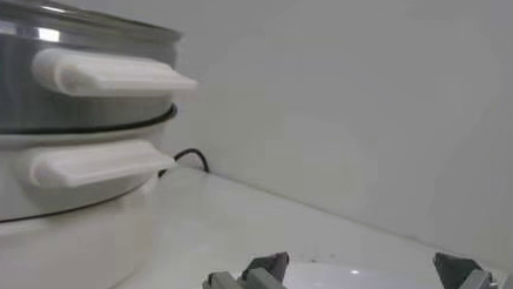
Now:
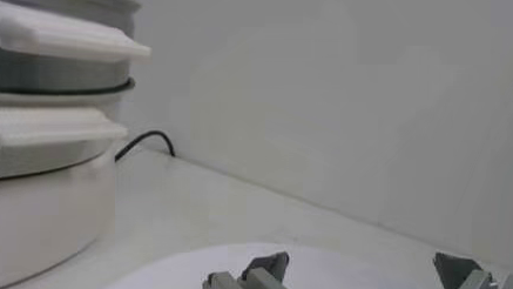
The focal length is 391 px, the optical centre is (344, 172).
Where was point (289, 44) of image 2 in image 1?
[320, 60]
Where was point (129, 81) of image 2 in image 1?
[172, 108]
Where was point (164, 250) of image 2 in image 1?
[207, 272]
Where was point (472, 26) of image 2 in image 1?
[507, 38]
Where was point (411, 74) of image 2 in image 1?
[444, 88]
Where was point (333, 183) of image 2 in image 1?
[367, 198]
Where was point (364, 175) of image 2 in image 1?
[398, 190]
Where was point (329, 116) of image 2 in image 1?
[361, 132]
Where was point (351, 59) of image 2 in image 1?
[383, 74]
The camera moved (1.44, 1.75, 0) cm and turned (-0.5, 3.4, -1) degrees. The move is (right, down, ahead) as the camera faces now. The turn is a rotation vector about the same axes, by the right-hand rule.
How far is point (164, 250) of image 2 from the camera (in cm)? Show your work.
Same point in image 1: (207, 272)
Lens distortion: small
Corrected for the turn = (207, 272) rotated by (0.5, -3.4, 1) degrees = (179, 268)
Disparity in y = 268 - 250 = 18 px
Pixels from centre = 268 - 172 = 96 px
Depth = (focal length · move down - pixels from centre · move ahead) / disparity = (391 · 1.75 - 96 · 0) / 18 = (684.25 - 0) / 18 = 684.25 / 18 = 38.0 cm
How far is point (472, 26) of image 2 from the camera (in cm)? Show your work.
Same point in image 1: (507, 38)
Lens distortion: small
Corrected for the turn = (507, 38) rotated by (0.5, -3.4, 1) degrees = (483, 40)
Disparity in y = 40 - 26 = 14 px
Pixels from centre = 40 - 172 = -132 px
Depth = (focal length · move down - pixels from centre · move ahead) / disparity = (391 · 1.75 - (-132) · 0) / 14 = (684.25 - 0) / 14 = 684.25 / 14 = 48.9 cm
